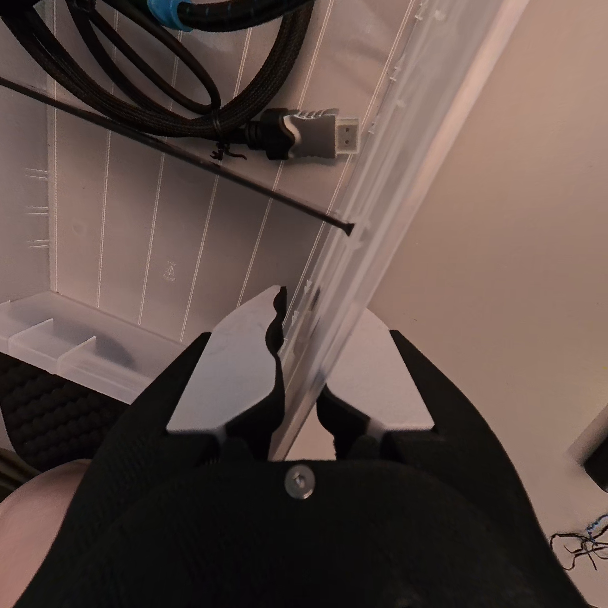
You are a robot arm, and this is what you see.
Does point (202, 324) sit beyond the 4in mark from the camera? yes
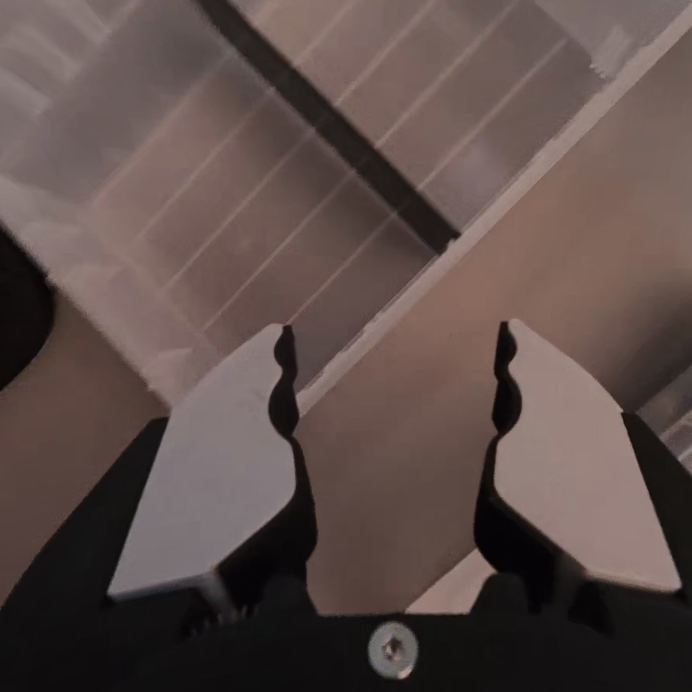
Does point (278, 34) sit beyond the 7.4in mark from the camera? yes
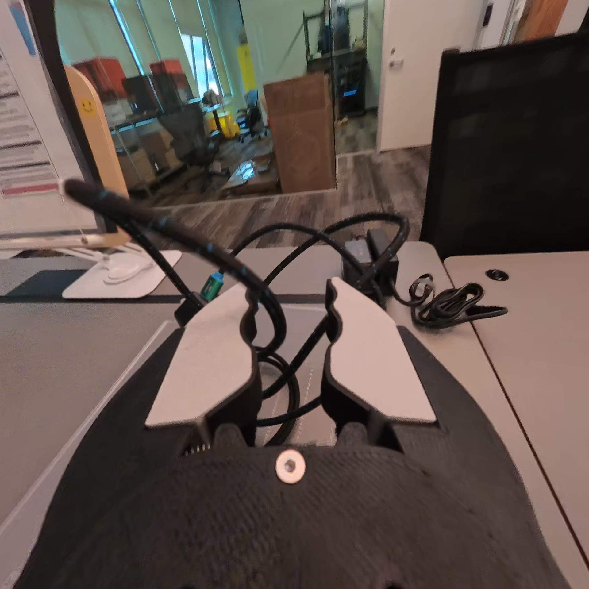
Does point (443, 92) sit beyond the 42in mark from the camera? no
